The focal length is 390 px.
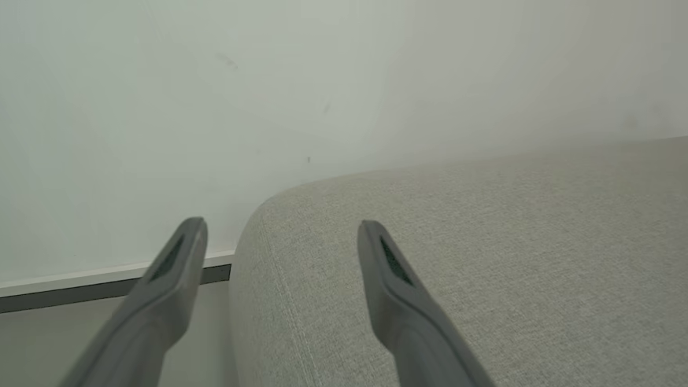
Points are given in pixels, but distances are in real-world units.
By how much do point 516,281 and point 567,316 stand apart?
0.038m

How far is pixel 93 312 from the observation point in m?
0.640

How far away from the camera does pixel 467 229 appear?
34.5 cm

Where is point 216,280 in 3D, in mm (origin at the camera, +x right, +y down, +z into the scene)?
(-257, 175, 738)

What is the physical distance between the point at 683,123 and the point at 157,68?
1.160 m

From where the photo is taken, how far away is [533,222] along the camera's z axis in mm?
353

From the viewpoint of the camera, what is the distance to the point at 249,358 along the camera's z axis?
315 mm

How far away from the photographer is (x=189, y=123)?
58.4cm

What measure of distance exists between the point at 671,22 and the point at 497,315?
0.877 metres

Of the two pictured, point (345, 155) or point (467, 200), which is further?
point (345, 155)

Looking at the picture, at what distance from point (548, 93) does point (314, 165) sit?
479 millimetres

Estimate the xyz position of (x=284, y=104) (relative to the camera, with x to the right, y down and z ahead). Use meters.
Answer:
(-0.100, -0.147, 0.627)

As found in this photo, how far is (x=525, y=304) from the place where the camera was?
27.1 cm

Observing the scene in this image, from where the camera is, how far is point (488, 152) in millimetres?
825

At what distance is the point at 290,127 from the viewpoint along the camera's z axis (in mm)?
651

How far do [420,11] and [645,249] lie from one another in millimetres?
469

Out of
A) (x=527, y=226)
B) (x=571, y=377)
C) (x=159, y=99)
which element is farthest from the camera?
(x=159, y=99)

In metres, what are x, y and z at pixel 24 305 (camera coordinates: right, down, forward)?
(-0.589, 0.207, 0.616)

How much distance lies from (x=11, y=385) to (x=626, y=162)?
88.6 cm

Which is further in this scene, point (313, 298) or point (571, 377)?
point (313, 298)

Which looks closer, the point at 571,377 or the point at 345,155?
the point at 571,377

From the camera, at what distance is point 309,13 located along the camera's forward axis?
575 millimetres

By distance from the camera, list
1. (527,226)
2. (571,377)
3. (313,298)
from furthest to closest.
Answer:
1. (527,226)
2. (313,298)
3. (571,377)
